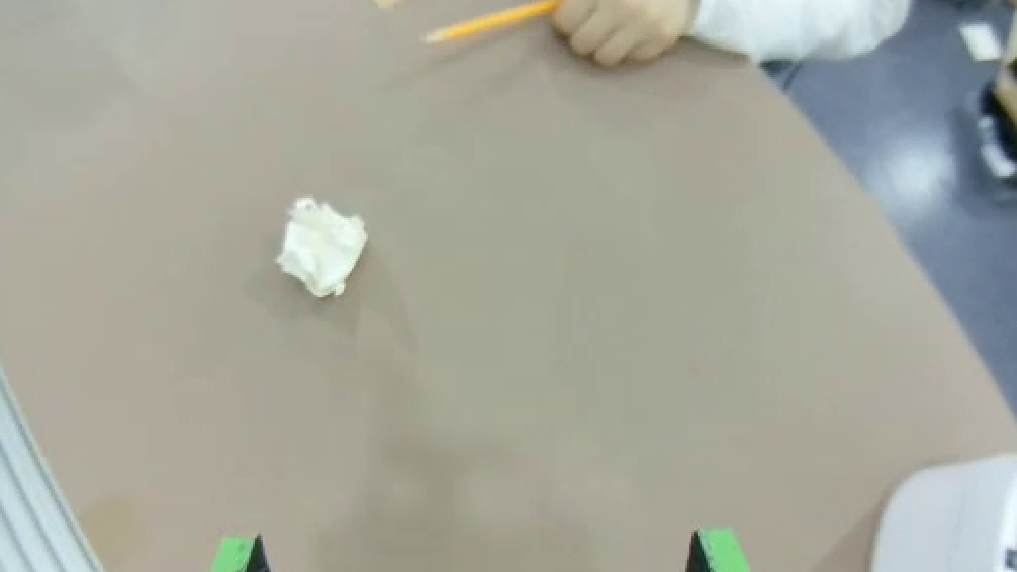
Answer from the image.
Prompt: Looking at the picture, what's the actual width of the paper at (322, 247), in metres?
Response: About 0.046 m.

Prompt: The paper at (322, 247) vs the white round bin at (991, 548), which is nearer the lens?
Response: The white round bin.

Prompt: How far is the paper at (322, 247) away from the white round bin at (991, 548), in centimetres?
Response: About 43.0 cm.

